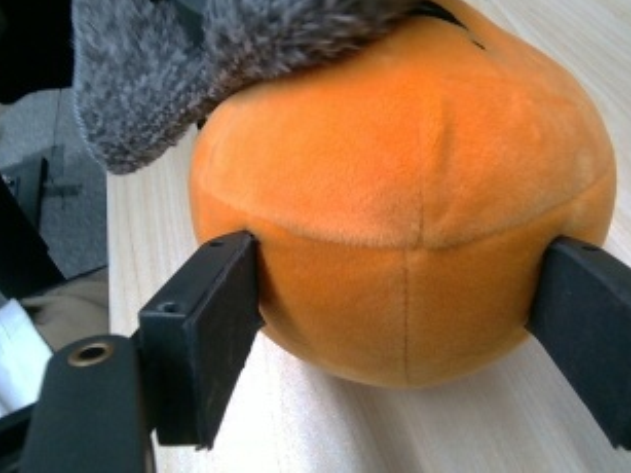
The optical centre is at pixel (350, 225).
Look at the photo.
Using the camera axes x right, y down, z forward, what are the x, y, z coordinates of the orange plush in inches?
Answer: [0.4, -0.4, 3.1]
